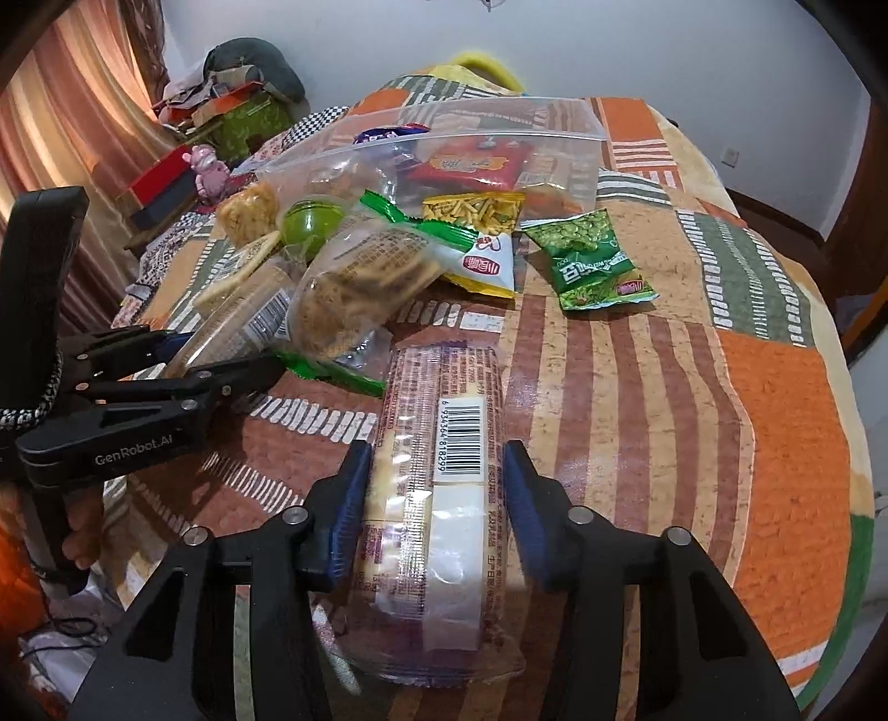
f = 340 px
1. How wide do my fingers need to spread to hold the white label at (460, 446)? Use millimetres. No need to be exact. Write numbers in words.
sixteen millimetres
2. what is distance of the small green packet at (593, 274) to the camera
Use millimetres. No need to be exact. Write numbers in words.
one hundred fifty-nine millimetres
3. what is distance of the patchwork cloth at (704, 409) to the camera
Use millimetres. No need to be exact. Write numbers in words.
one hundred twelve millimetres
